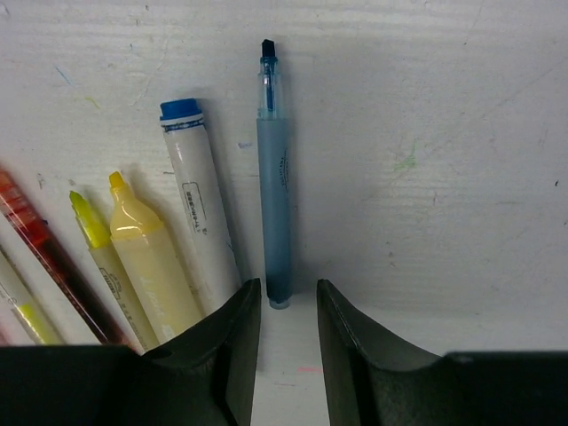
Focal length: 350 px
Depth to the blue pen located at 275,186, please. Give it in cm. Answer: It's roughly 13.0 cm from the lens.
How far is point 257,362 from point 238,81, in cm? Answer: It comes to 13.4 cm.
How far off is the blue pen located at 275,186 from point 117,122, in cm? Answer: Just about 6.8 cm.
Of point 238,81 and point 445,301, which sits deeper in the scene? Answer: Point 445,301 is more distant.
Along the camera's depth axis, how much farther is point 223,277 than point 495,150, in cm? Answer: That's about 2.3 cm.
